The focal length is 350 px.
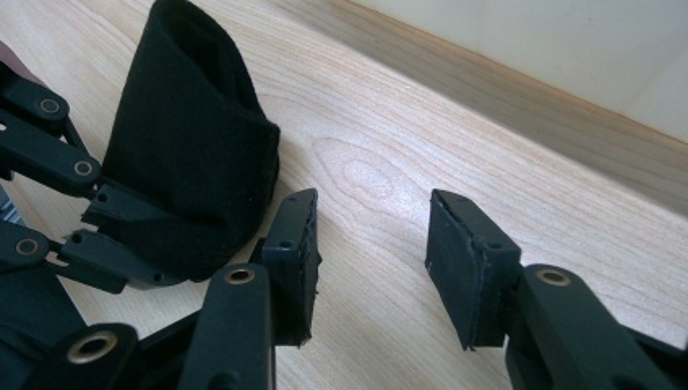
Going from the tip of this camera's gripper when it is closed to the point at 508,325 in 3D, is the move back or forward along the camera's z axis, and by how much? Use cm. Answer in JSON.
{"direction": "back", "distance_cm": 4.3}

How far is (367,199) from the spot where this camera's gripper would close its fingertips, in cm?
3.4

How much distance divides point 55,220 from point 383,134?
179 millimetres

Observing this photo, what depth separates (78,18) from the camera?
0.817 feet

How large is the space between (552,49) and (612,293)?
0.275 feet

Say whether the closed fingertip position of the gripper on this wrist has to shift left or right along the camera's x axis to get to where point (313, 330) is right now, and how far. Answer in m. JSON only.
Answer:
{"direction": "left", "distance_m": 0.020}

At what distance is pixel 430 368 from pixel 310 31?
0.167 metres

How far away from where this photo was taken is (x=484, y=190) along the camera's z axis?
135 mm

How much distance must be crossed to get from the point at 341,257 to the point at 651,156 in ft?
0.386

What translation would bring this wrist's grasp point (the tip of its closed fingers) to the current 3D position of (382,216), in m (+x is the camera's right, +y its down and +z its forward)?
(0.007, 0.002, 0.030)

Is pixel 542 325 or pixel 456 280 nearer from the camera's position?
pixel 542 325

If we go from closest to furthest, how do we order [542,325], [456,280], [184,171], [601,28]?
[542,325], [456,280], [601,28], [184,171]

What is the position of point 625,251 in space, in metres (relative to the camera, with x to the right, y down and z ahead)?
(0.094, 0.019, 0.117)

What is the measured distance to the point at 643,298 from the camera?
0.365 feet

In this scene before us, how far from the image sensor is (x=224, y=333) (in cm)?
5.2

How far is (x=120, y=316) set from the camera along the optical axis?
0.156 metres

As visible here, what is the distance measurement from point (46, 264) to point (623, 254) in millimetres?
185

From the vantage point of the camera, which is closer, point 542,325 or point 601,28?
point 542,325

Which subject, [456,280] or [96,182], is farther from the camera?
[96,182]

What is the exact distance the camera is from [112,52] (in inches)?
8.84

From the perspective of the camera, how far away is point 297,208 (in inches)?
3.34

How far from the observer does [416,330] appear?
0.409ft

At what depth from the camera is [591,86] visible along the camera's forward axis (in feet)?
0.407

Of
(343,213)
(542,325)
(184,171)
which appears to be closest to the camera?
(542,325)

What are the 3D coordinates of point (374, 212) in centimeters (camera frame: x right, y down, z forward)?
(1.2, 0.7, 14.4)

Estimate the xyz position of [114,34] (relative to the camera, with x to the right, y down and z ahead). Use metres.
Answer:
(-0.151, -0.105, 0.231)

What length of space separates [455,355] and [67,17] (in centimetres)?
32.8
